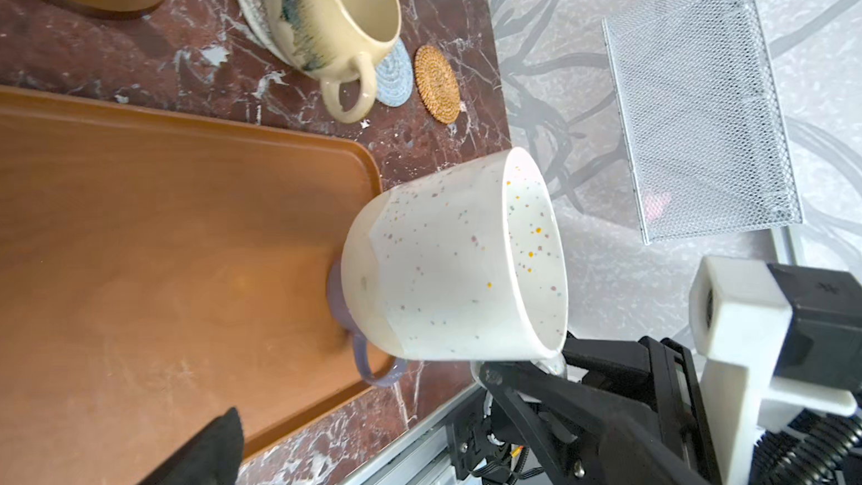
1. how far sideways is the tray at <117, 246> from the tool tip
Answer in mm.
That's 178 millimeters left.
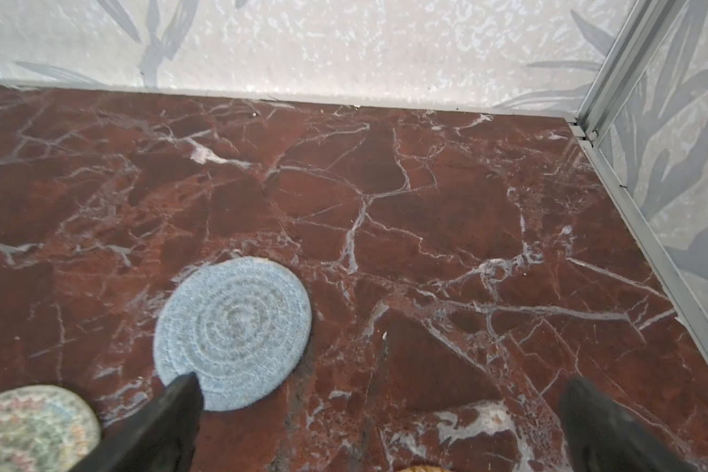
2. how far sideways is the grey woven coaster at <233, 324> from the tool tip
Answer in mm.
That's 99 millimeters left.
